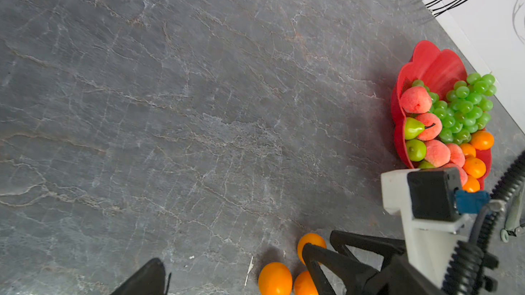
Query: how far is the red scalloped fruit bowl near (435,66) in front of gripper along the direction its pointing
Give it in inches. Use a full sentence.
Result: In the pointing direction, the distance still to close between the jaws and the red scalloped fruit bowl near (435,66) is 13.9 in.
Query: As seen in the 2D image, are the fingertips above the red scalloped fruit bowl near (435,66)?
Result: No.
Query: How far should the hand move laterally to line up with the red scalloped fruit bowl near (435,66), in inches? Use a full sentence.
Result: Measured left/right from the fingertips, the red scalloped fruit bowl near (435,66) sits 10.6 in to the right.
